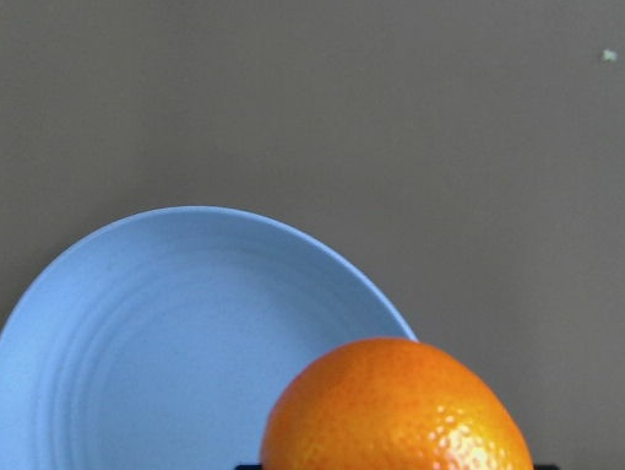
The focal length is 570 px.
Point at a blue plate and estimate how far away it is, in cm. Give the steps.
Pixel: (150, 352)
Opposite edges: (0, 338), (359, 338)
Size in the image = 359 − 0 = 359 px
True size ≈ 17.3 cm
Depth = focal length × true size ÷ size in the image = 570 × 17.3 ÷ 359 = 27.5 cm
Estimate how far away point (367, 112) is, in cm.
27.0
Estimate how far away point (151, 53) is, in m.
0.295
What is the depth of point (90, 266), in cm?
27.2
